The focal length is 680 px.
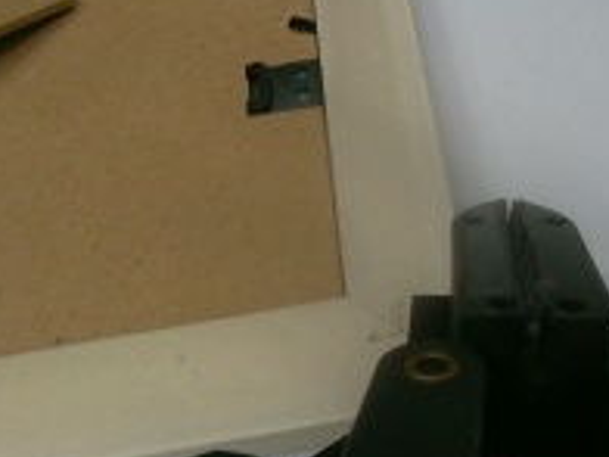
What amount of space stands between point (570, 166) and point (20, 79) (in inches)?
5.57

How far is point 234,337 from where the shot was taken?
0.12m

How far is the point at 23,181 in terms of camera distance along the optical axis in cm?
17.3

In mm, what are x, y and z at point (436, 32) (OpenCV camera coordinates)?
(36, -53, 180)

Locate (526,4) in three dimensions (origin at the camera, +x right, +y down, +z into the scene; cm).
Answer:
(6.1, -6.2, 17.8)

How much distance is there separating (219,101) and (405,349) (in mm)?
113

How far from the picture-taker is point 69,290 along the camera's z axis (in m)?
0.14

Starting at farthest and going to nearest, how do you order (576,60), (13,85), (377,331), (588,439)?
(13,85) → (576,60) → (377,331) → (588,439)

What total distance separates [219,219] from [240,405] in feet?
0.16

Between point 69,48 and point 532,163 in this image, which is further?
point 69,48

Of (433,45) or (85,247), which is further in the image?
(433,45)

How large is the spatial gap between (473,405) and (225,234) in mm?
89

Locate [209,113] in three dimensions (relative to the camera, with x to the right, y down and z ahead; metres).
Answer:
(-0.022, -0.028, 0.172)

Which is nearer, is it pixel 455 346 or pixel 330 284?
pixel 455 346

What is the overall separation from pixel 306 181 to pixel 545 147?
58 millimetres

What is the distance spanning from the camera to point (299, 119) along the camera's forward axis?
0.17 m

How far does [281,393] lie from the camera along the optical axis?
0.359ft

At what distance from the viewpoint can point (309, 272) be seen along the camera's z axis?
131 millimetres

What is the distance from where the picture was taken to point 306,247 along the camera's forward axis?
137 millimetres

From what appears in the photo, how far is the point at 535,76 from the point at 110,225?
0.11 m

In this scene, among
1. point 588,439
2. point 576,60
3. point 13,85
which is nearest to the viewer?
point 588,439

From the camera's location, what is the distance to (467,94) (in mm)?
167

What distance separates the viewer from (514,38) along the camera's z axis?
0.17 m
